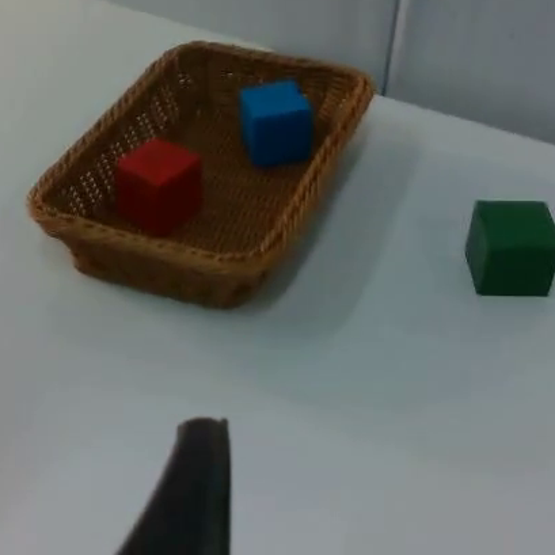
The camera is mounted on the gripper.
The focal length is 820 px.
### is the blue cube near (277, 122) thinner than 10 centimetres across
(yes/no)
yes

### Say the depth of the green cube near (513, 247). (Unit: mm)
around 560 millimetres

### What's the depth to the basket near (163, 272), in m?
around 0.572 metres

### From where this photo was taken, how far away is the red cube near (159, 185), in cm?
around 60.6 centimetres

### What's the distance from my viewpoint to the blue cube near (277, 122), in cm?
around 67.8 centimetres

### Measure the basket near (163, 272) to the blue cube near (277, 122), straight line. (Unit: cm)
around 18.4 centimetres

